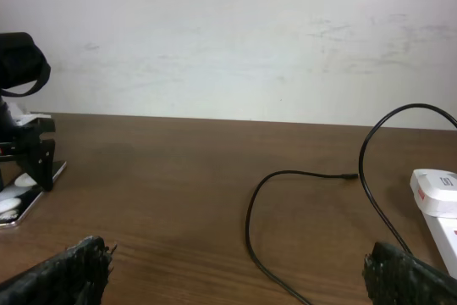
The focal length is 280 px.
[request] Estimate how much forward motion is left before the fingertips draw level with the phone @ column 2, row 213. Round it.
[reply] approximately 0.24 meters
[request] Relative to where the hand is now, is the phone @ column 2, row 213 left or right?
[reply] left
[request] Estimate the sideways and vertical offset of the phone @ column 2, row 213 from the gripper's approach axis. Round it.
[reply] 0.34 meters left / 0.17 meters down
